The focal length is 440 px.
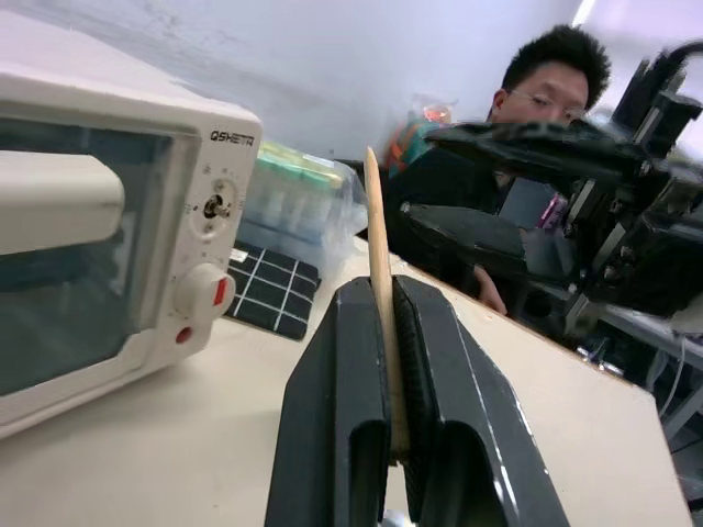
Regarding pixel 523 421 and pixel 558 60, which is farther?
pixel 558 60

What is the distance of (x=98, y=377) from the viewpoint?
0.758ft

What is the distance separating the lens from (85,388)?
8.90 inches

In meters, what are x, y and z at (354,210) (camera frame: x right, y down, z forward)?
(0.012, -0.071, 0.552)

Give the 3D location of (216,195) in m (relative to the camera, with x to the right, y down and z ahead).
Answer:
(-0.074, -0.040, 0.249)

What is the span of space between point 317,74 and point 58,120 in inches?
30.95

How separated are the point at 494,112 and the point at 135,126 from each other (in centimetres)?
90.8

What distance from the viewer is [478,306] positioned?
0.708 metres

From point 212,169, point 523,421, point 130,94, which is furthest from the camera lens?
point 212,169

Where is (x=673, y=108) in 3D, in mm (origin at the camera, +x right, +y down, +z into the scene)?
(120, -57, 153)

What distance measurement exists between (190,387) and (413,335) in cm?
27.6

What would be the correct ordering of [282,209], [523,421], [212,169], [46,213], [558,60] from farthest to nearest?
[558,60] → [282,209] → [212,169] → [46,213] → [523,421]

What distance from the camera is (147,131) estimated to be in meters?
0.195

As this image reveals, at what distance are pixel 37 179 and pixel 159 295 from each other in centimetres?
12.3

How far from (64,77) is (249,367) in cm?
25.0

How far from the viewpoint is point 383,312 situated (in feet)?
0.278

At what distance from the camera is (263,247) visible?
1.820 feet

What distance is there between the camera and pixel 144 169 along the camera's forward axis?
8.01 inches

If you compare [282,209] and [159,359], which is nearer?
[159,359]

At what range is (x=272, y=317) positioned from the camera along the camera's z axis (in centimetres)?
41.7

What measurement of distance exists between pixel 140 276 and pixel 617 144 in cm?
22.8

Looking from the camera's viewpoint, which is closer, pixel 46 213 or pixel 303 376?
pixel 303 376

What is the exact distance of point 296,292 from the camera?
0.469m
